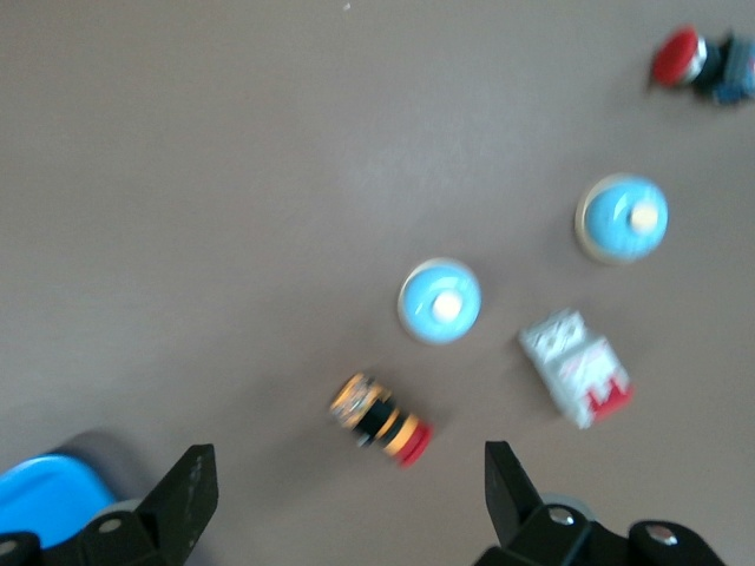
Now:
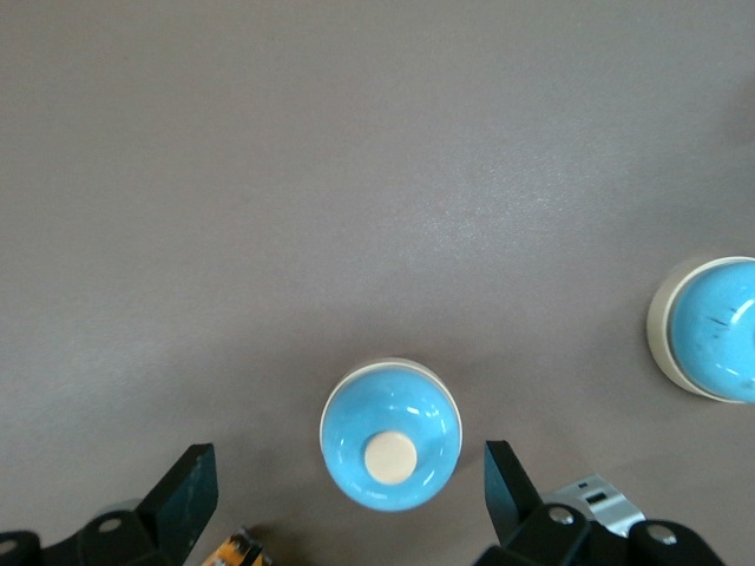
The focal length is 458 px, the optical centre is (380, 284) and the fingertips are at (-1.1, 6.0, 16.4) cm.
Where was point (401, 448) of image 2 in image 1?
[452, 301]
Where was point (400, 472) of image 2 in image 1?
[452, 314]
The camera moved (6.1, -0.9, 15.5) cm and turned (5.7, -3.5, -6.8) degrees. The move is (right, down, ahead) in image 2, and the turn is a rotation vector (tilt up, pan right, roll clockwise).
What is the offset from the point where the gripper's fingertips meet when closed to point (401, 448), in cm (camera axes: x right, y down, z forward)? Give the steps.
Match in image 1: (452, 301)
Lens distortion: small
With the camera's turn undone = (452, 301) rotated by (-5.7, 3.5, 6.8) degrees = (476, 358)
Shift in y = 358 - 448 = -90 px
Pixels from centre = 358 - 284 = 74 px
Depth = (focal length × move down - pixels from centre × move ahead) / shift = (458 × (-0.9) - 74 × 15.5) / (-90) = (-412.2 - 1147) / (-90) = -1559.2 / (-90) = 17.3 cm
Right of the camera = (x - centre x) × depth / focal length = (401 - 380) × 17.3 / 458 = 0.8 cm
Down from the camera = (y - centre y) × depth / focal length = (448 - 284) × 17.3 / 458 = 6.2 cm
Offset = (right, down, depth) - fingertips = (0.8, 6.2, 17.3) - (-1.1, 6.0, 16.4) = (1.9, 0.2, 0.9) cm
Between the fingers? maybe
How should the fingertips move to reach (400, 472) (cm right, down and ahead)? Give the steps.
Match in image 1: (452, 314)
Lens distortion: small
With the camera's turn undone = (452, 314) rotated by (-5.7, 3.5, 6.8) degrees = (475, 371)
Shift in y = 371 - 472 = -101 px
Pixels from centre = 371 - 284 = 87 px
Depth = (focal length × move down - pixels from centre × move ahead) / shift = (458 × (-0.9) - 87 × 15.5) / (-101) = (-412.2 - 1348.5) / (-101) = -1760.7 / (-101) = 17.4 cm
Right of the camera = (x - centre x) × depth / focal length = (400 - 380) × 17.4 / 458 = 0.8 cm
Down from the camera = (y - centre y) × depth / focal length = (472 - 284) × 17.4 / 458 = 7.1 cm
Offset = (right, down, depth) - fingertips = (0.8, 7.1, 17.4) - (-1.1, 6.0, 16.4) = (1.9, 1.1, 1.0) cm
Between the fingers? maybe
